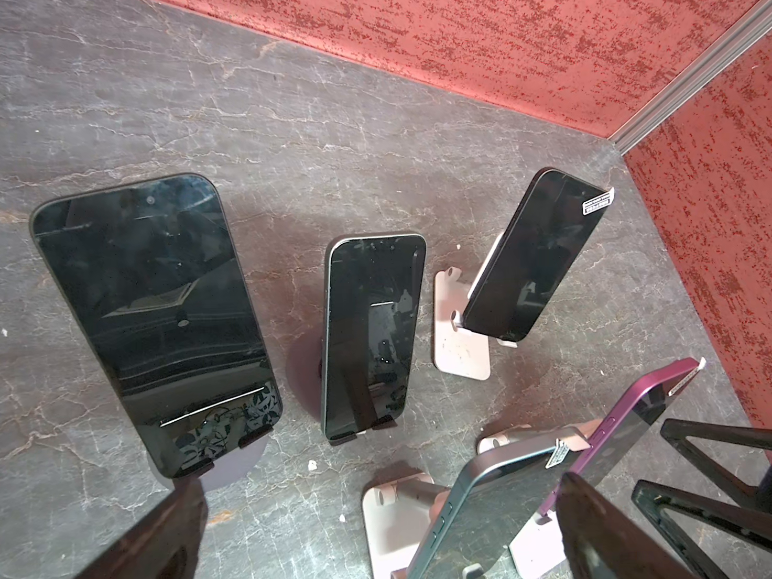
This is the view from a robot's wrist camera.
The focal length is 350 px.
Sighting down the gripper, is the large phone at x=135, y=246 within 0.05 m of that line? no
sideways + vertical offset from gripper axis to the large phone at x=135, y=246 0.109 m to the left, 0.034 m up
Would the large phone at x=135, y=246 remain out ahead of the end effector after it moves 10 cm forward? no
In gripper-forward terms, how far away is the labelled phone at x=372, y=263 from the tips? 0.142 m
